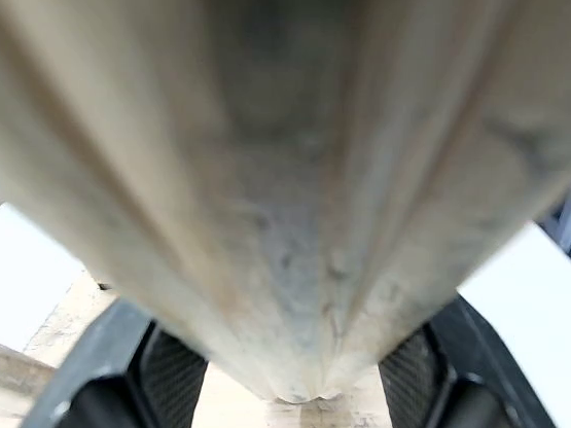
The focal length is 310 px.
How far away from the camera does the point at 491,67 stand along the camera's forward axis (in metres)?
0.030

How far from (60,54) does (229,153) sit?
0.062ft

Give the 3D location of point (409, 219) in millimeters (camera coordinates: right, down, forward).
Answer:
(17, 1, 41)

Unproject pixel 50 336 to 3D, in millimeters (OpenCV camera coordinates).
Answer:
(-156, 82, 216)

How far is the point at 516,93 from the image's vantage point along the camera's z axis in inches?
1.24

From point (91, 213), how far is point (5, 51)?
19mm

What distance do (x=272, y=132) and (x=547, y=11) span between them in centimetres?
2.8

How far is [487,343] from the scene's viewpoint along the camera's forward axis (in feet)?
0.185

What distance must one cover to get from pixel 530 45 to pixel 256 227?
0.118 ft

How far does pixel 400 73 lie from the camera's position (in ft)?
0.101

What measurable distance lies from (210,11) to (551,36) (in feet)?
0.106

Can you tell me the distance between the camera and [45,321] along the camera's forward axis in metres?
0.224

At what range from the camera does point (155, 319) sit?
6.2 cm

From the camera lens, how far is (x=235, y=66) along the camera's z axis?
3.1 cm

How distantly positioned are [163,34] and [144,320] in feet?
0.169

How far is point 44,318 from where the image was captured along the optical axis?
0.227 m

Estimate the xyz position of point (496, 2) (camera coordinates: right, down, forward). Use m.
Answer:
(0.019, -0.019, 0.028)

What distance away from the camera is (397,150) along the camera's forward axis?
3.5 centimetres
